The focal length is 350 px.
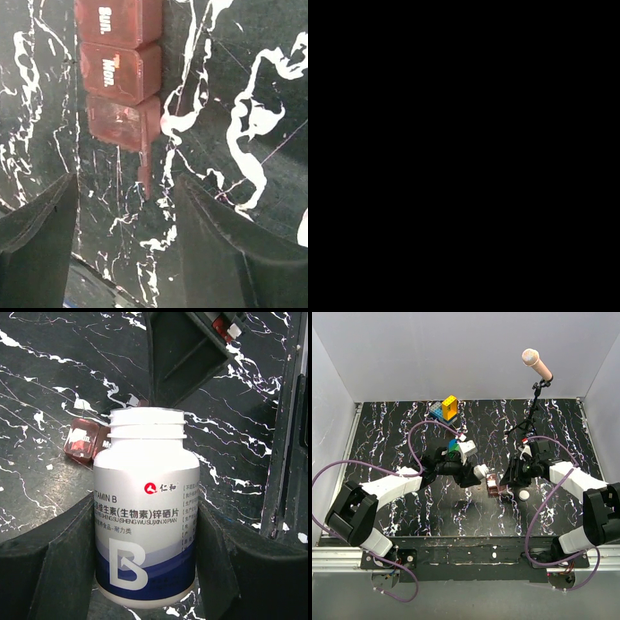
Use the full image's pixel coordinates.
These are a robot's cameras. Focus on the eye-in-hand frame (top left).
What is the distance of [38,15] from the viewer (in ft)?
0.720

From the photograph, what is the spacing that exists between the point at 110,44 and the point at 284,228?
0.128 meters

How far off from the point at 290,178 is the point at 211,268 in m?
0.098

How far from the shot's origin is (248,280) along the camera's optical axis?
6.3 cm

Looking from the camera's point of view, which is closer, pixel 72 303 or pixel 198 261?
pixel 198 261

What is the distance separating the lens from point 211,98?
17.6 centimetres

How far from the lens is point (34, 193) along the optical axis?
0.330 metres

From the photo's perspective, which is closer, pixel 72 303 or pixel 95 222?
pixel 95 222

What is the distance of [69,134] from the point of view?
257mm

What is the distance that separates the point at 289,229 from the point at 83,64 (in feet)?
0.448

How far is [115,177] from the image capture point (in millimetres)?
248

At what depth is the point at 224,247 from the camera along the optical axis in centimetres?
7.7

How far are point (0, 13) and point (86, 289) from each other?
0.273m

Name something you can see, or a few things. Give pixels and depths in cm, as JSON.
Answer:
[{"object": "containers", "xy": [117, 51], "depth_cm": 16.6}]

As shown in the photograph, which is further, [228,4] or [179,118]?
[179,118]

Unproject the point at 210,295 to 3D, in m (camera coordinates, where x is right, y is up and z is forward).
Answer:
(0.014, -0.036, 0.091)

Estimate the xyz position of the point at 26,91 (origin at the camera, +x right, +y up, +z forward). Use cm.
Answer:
(-9.9, 4.8, 26.5)

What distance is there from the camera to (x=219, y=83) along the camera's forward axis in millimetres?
169
